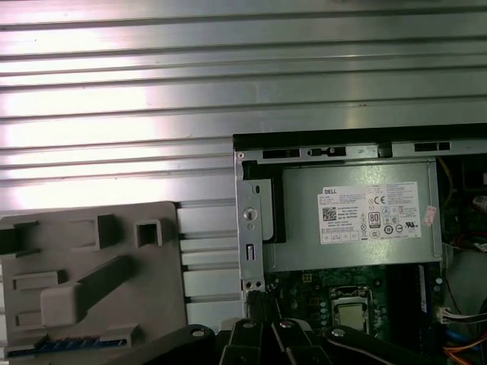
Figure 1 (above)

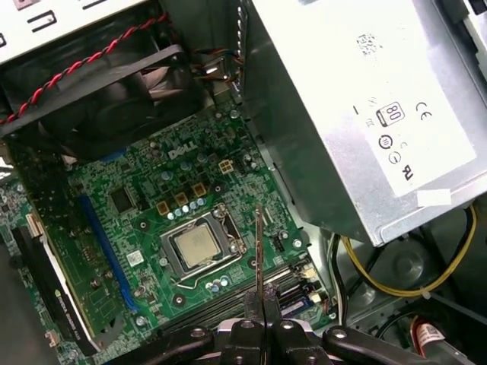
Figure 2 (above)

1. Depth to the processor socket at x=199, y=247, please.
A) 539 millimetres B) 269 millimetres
B
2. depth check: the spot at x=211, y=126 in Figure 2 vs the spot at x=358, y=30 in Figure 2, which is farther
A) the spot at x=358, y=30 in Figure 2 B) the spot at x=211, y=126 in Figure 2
B
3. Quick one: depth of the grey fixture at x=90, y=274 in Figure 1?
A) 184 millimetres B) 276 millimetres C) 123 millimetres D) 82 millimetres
B
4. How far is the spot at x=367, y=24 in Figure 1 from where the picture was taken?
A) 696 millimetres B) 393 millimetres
B
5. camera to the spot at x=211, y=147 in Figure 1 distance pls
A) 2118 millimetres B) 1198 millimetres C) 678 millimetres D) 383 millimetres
D
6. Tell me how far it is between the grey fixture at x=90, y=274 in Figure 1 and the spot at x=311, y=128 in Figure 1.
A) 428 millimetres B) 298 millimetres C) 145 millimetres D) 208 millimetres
B
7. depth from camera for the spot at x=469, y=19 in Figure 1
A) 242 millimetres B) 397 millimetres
B
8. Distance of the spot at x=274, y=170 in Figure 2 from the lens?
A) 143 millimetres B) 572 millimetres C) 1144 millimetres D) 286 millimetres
D
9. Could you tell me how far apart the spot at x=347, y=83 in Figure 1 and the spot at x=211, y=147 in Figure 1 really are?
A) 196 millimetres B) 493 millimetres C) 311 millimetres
A
